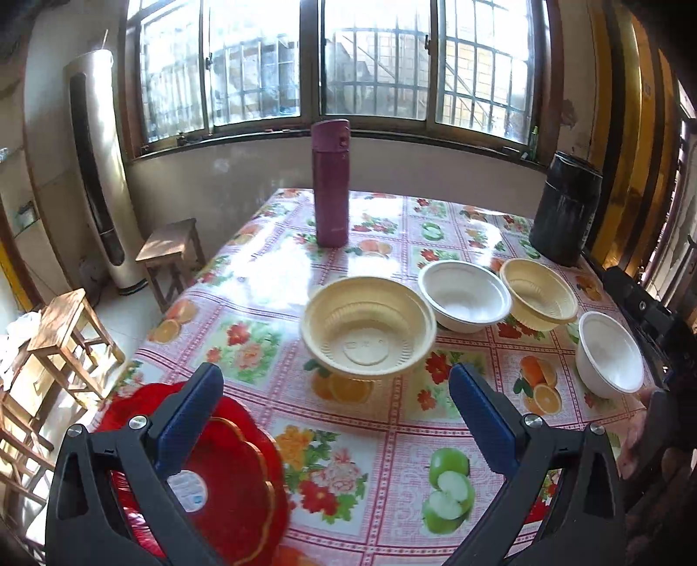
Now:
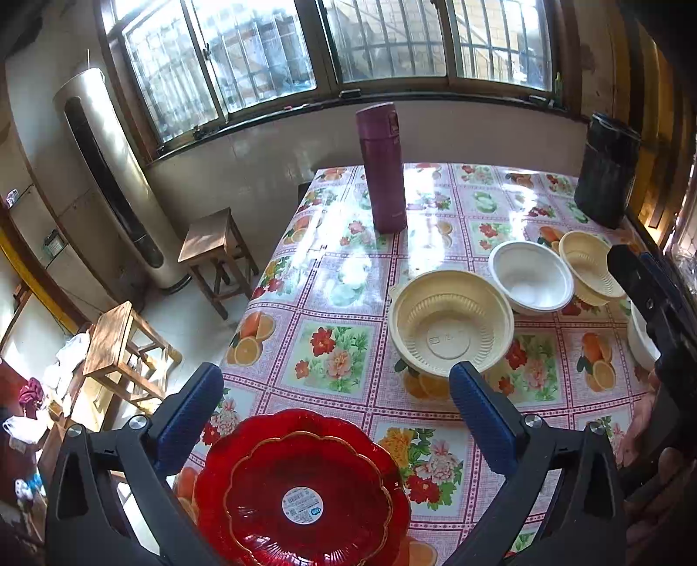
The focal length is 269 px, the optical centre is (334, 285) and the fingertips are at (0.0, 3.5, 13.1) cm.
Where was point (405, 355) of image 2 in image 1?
[317, 355]
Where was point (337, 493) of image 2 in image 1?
[222, 484]
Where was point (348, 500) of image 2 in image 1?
[232, 494]
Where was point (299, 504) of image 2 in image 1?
[183, 489]
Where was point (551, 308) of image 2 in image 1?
[483, 324]
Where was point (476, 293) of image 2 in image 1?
[400, 303]
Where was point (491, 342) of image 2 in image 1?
[410, 353]
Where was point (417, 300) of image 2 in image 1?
[337, 304]
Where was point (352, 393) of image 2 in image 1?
[256, 385]
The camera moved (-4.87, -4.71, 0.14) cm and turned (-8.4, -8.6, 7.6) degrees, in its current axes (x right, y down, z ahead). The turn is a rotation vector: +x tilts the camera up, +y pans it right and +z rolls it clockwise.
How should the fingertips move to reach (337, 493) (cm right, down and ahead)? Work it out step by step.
In image 1: (222, 484)
Lens distortion: noticeable, but triangulation still works here
Without the rotation = (222, 484) rotated by (8.4, 8.6, -7.6) degrees = (295, 431)
Disparity in y = 431 - 493 = -62 px
Pixels from centre = 431 - 285 = 146 px
Depth = (focal length · move down - pixels from centre · move ahead) / disparity = (269 · (-4.71) - 146 · 0.14) / (-62) = (-1266.99 - 20.44) / (-62) = -1287.43 / (-62) = 20.8 cm
Right of the camera ≈ 0.3 cm
Down from the camera ≈ 20.6 cm
From the fingertips = (right, down, depth) - fingertips = (0.3, 20.6, 20.8) - (0.0, 3.5, 13.1) = (0.3, 17.1, 7.7) cm
Between the fingers? no
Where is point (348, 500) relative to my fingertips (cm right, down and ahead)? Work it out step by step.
In image 1: (232, 494)
Lens distortion: too large to triangulate
Depth by eye ≈ 19.2 cm
Right of the camera ≈ 1.3 cm
Down from the camera ≈ 20.2 cm
From the fingertips = (right, down, depth) - fingertips = (1.3, 20.2, 19.2) - (0.0, 3.5, 13.1) = (1.3, 16.7, 6.1) cm
Between the fingers? no
